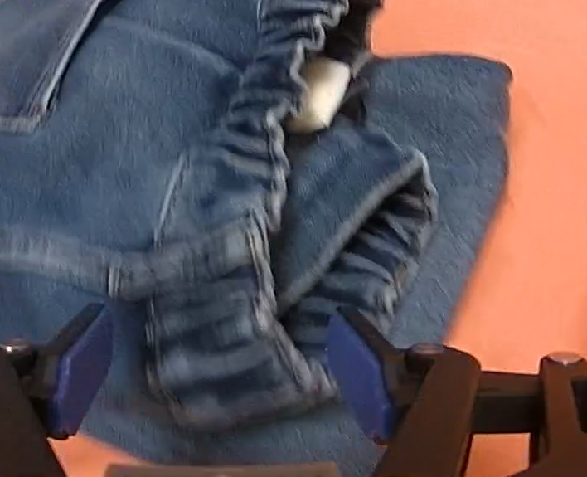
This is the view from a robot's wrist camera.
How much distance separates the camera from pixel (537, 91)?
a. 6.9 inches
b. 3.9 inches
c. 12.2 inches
c
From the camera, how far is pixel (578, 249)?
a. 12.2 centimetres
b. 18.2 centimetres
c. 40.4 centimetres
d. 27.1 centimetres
d
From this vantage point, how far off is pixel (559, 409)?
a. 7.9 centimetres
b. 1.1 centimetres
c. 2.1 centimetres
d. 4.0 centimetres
a
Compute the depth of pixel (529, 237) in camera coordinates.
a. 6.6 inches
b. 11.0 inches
b
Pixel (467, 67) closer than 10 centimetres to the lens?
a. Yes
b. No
b
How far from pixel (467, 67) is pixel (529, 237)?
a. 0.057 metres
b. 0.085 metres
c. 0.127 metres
b
